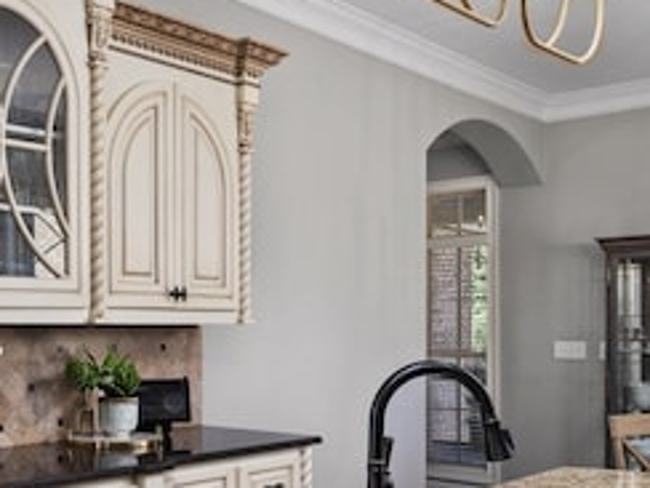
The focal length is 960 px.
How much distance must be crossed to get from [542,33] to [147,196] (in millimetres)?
2921

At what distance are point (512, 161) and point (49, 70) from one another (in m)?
4.25

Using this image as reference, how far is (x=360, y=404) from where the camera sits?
4772 millimetres

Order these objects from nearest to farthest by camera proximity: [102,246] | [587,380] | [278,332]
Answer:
[102,246]
[278,332]
[587,380]

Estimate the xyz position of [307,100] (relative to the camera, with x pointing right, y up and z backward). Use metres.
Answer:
(-0.10, 0.65, -4.57)

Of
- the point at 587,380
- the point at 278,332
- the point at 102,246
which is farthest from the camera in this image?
the point at 587,380

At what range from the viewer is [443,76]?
5591mm

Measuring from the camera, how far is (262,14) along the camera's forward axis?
170 inches

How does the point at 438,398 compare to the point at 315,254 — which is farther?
the point at 438,398

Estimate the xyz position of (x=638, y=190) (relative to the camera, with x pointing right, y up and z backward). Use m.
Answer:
(1.84, 0.30, -6.37)

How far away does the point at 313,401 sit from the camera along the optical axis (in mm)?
4438

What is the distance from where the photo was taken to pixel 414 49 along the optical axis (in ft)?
17.3

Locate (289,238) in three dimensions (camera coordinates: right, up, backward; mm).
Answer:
(-172, 20, -4386)

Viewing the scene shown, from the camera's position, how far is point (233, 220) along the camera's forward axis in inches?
141

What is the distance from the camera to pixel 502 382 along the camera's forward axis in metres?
6.61

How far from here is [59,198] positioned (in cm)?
281

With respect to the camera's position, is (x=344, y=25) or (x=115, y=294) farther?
(x=344, y=25)

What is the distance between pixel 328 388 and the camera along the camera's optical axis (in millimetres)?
4557

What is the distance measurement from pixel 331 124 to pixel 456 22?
32.9 inches

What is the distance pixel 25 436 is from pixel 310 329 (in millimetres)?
1718

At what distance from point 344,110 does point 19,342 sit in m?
2.27

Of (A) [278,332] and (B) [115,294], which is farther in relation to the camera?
(A) [278,332]

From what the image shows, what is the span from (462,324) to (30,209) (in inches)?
182
